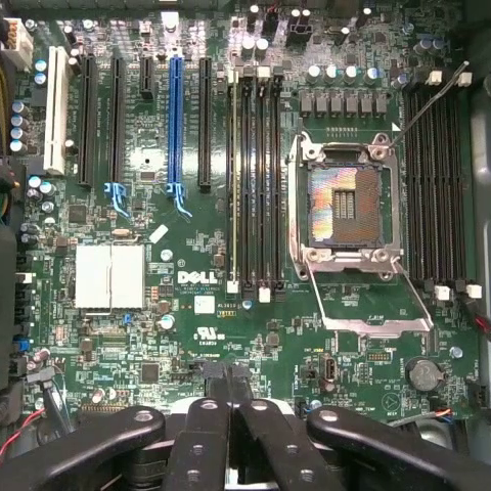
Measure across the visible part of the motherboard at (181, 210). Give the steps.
Physical size ~ 30.9 cm
Opposite edges: (24, 211), (472, 210)
Size in pixels = sqrt((472 - 24)**2 + (211 - 210)**2) = 448 px
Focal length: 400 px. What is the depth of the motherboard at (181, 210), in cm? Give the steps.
Distance = focal length * physical size / size in pixels = 400 * 30.9 / 448 = 27.6 cm
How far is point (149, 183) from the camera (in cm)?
27.8
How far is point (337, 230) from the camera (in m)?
0.273
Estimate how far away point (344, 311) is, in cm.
27.2
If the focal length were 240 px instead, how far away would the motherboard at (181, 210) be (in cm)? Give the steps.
Distance = focal length * physical size / size in pixels = 240 * 30.9 / 448 = 16.6 cm
